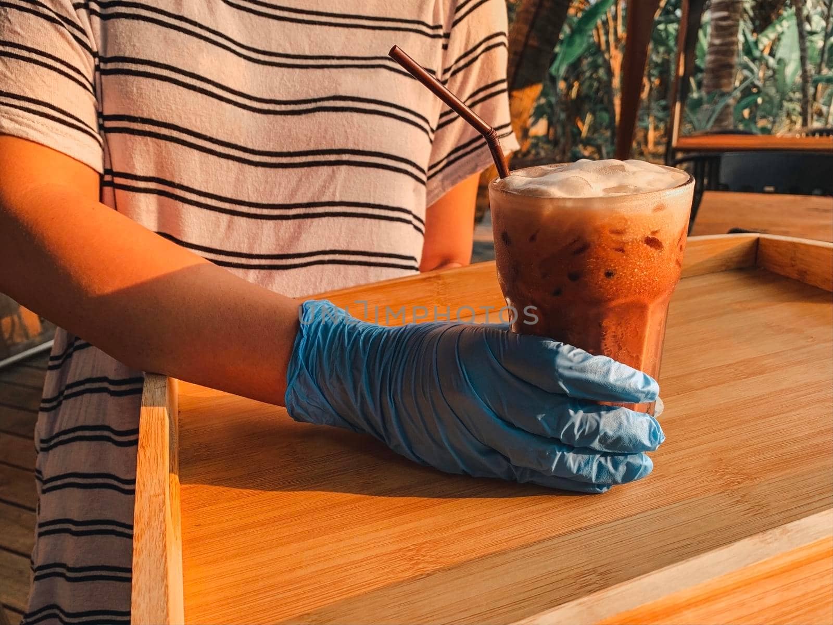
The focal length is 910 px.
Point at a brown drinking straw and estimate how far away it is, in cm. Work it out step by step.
Pixel: (455, 106)
Opposite edges: (395, 46), (508, 174)
Apparent size = sqrt((508 - 395)^2 + (174 - 46)^2) = 171 px
True size: about 8.5 cm
Distance from the camera = focal length * true size / apparent size = 910 * 8.5 / 171 = 45.2 cm
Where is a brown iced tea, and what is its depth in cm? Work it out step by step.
Pixel: (594, 262)
Opposite edges: (489, 191), (666, 312)
Apparent size = sqrt((666 - 489)^2 + (312 - 191)^2) = 214 px
True size: about 9.9 cm
Distance from the camera = focal length * true size / apparent size = 910 * 9.9 / 214 = 42.1 cm
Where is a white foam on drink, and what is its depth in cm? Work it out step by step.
Pixel: (593, 178)
Opposite edges: (496, 183), (686, 175)
Apparent size = sqrt((686 - 496)^2 + (183 - 175)^2) = 190 px
True size: about 8.8 cm
Distance from the camera = focal length * true size / apparent size = 910 * 8.8 / 190 = 42.1 cm
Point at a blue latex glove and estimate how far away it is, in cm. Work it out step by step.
Pixel: (476, 398)
Opposite edges: (292, 358), (662, 437)
Apparent size = sqrt((662 - 292)^2 + (437 - 358)^2) = 378 px
True size: about 18.1 cm
Distance from the camera = focal length * true size / apparent size = 910 * 18.1 / 378 = 43.6 cm
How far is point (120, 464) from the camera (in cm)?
59.7
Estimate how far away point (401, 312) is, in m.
0.624
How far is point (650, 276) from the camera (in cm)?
42.6
